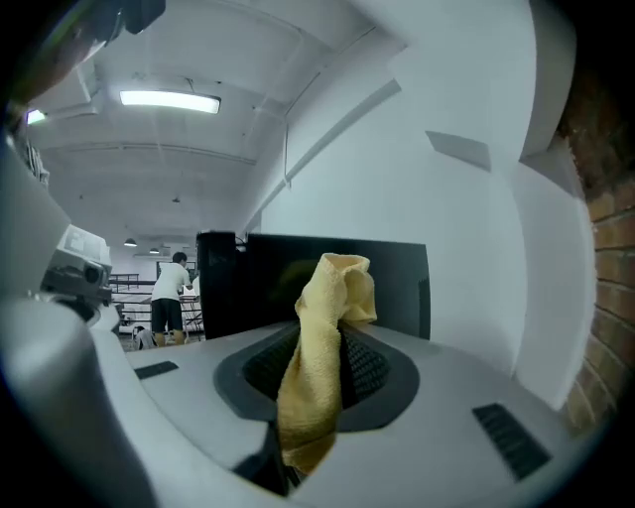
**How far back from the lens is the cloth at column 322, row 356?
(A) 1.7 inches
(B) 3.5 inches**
B

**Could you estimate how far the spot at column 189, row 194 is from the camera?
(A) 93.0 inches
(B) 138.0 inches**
B

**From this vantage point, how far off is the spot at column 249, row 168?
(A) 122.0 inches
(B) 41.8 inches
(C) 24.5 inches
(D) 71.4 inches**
A

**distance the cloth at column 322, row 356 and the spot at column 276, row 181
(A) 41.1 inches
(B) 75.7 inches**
B

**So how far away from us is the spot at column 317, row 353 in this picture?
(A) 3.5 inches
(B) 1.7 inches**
A

